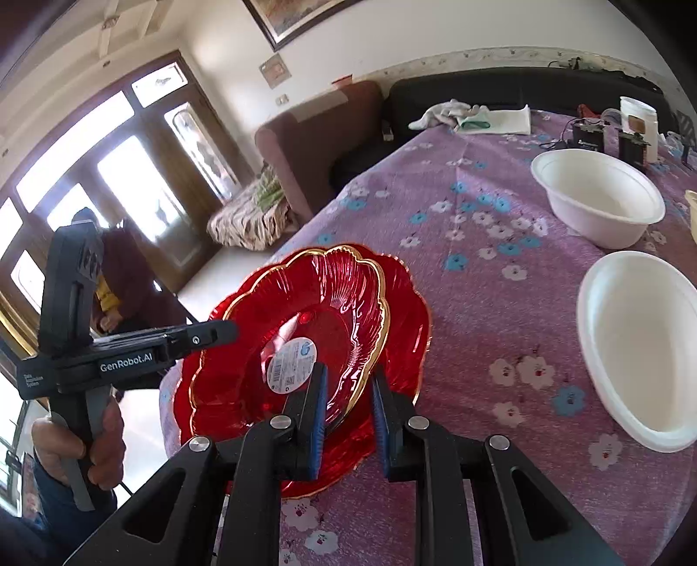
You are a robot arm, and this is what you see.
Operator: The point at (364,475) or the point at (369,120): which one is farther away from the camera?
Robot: Between the point at (364,475) and the point at (369,120), the more distant from the lens is the point at (369,120).
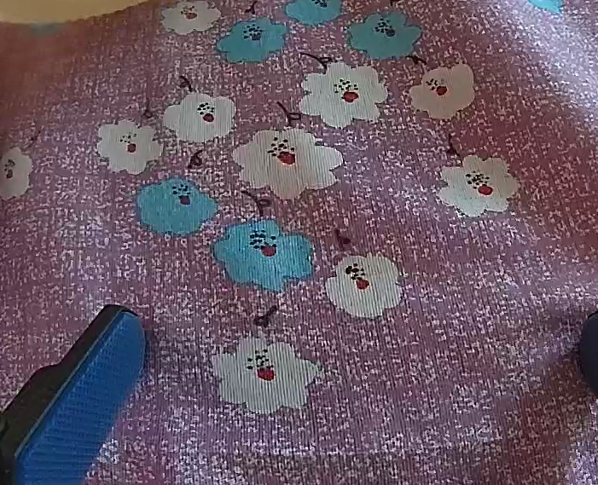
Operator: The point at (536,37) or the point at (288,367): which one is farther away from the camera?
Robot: Between the point at (536,37) and the point at (288,367), the more distant from the lens is the point at (536,37).
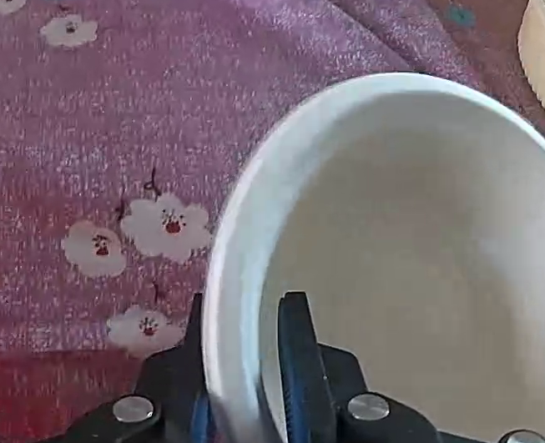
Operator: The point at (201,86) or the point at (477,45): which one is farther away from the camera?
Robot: Between the point at (201,86) and the point at (477,45), the more distant from the lens is the point at (477,45).
